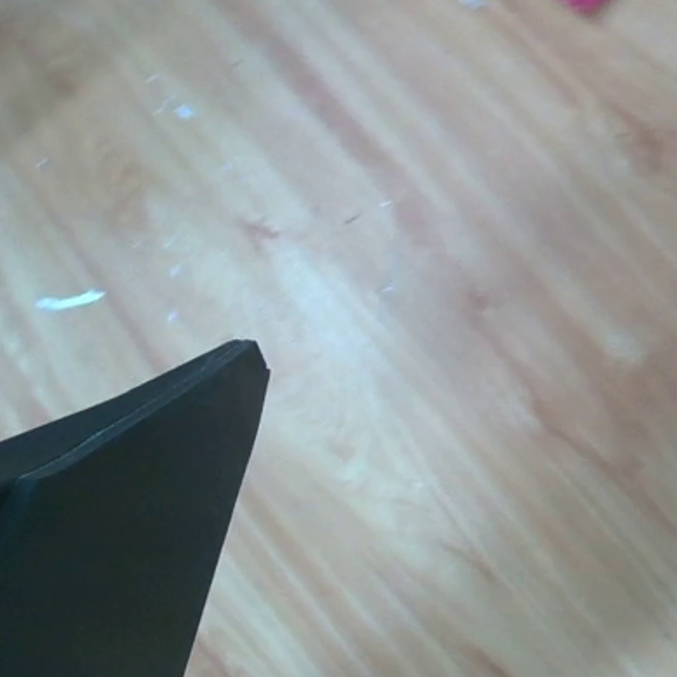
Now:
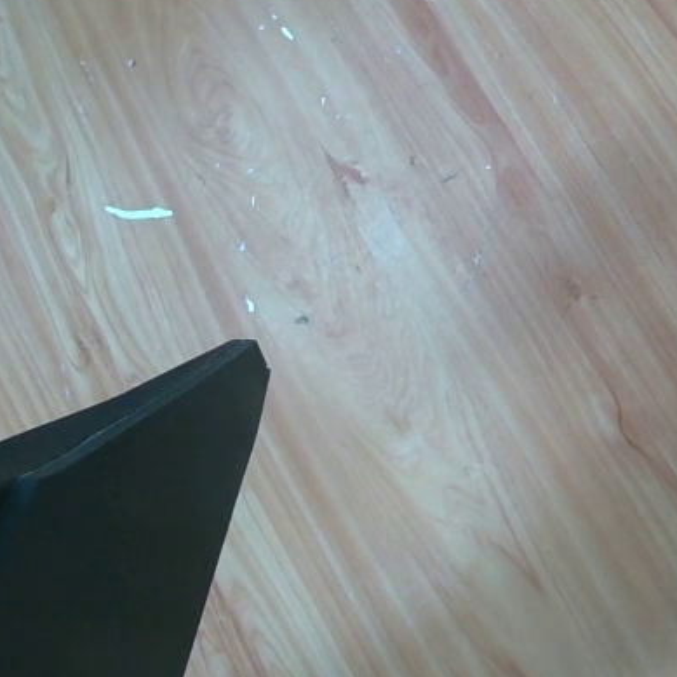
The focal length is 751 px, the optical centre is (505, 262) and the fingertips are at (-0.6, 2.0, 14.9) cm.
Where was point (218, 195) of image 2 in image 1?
[143, 271]
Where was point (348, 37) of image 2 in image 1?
[240, 106]
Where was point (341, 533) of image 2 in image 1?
[305, 562]
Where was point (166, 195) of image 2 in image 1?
[94, 280]
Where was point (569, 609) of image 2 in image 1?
[522, 591]
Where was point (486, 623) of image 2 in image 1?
[449, 619]
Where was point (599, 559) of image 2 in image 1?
[540, 539]
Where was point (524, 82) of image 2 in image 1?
[406, 121]
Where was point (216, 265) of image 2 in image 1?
[151, 336]
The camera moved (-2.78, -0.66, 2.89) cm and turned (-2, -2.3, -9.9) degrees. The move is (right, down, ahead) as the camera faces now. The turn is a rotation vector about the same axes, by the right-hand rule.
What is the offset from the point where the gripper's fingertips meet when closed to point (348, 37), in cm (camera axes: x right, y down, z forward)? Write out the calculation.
In image 1: (240, 106)
Lens distortion: small
Without the rotation = (240, 106) rotated by (2, 2.3, 9.9) degrees = (304, 40)
Parallax in x = 304 − 348 = -44 px
Pixels from centre = 304 − 505 = -201 px
Depth = (focal length × move right − pixels from centre × move ahead) ÷ parallax = (751 × (-2.78) − (-201) × 2.89) ÷ (-44) = (-2087.78 − (-580.89)) ÷ (-44) = -1506.89 ÷ (-44) = 34.2 cm
Right of the camera = (x − centre x) × depth ÷ focal length = (348 − 505) × 34.2 ÷ 751 = -7.1 cm
Down from the camera = (y − centre y) × depth ÷ focal length = (37 − 262) × 34.2 ÷ 751 = -10.2 cm
From the fingertips = (right, down, depth) − fingertips = (-7.1, -10.2, 34.2) − (-0.6, 2.0, 14.9) = (-6.5, -12.2, 19.3) cm
Between the fingers? no
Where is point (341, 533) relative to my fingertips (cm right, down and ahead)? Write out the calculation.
In image 1: (305, 562)
Lens distortion: small
Without the rotation = (305, 562) rotated by (2, 2.3, 9.9) degrees = (294, 494)
Parallax in x = 294 − 341 = -47 px
Pixels from centre = 294 − 505 = -211 px
Depth = (focal length × move right − pixels from centre × move ahead) ÷ parallax = (751 × (-2.78) − (-211) × 2.89) ÷ (-47) = (-2087.78 − (-609.79)) ÷ (-47) = -1477.99 ÷ (-47) = 31.4 cm
Right of the camera = (x − centre x) × depth ÷ focal length = (341 − 505) × 31.4 ÷ 751 = -6.9 cm
Down from the camera = (y − centre y) × depth ÷ focal length = (533 − 262) × 31.4 ÷ 751 = 11.3 cm
From the fingertips = (right, down, depth) − fingertips = (-6.9, 11.3, 31.4) − (-0.6, 2.0, 14.9) = (-6.3, 9.3, 16.5) cm
Between the fingers? no
